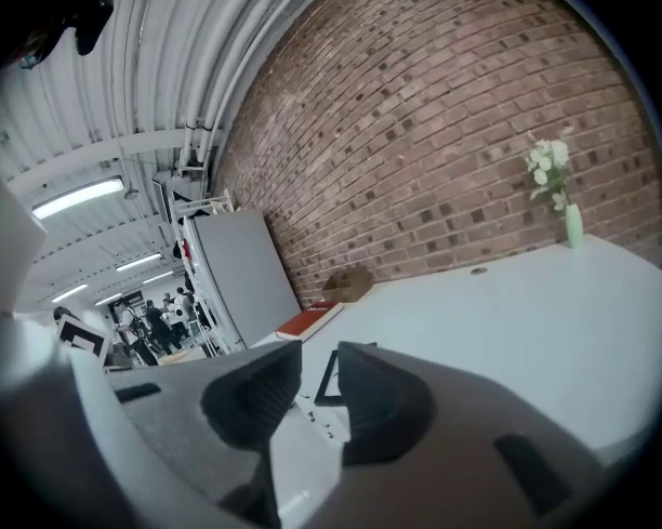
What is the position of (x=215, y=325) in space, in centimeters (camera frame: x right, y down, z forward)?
(-94.2, 50.5, 111.8)

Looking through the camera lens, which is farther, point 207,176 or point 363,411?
point 207,176

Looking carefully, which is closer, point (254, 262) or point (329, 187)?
point (329, 187)

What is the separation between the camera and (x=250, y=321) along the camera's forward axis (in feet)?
2.984

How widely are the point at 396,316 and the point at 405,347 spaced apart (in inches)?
5.48

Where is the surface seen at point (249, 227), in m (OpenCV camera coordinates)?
(-0.564, -0.257, 1.036)

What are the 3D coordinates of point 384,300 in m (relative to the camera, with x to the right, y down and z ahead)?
(0.197, 0.131, 0.580)

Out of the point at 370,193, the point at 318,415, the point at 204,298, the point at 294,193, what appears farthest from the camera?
the point at 204,298

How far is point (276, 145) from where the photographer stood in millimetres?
895

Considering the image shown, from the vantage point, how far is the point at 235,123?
3.614ft

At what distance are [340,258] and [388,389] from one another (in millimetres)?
841

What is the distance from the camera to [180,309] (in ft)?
8.992

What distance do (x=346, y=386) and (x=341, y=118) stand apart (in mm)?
913

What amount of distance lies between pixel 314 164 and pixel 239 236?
2.129 feet

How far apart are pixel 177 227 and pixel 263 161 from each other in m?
0.937

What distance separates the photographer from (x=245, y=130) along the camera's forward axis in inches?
41.10

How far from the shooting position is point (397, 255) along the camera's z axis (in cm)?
69.3

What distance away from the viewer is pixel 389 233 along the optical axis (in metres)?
0.680

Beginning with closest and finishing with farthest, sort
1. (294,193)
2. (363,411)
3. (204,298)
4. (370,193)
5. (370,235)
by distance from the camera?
(363,411), (370,193), (370,235), (294,193), (204,298)

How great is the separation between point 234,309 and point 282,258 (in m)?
0.544

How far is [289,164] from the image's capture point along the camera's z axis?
892 millimetres

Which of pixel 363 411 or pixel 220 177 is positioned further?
pixel 220 177

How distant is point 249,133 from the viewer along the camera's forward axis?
101.9 cm
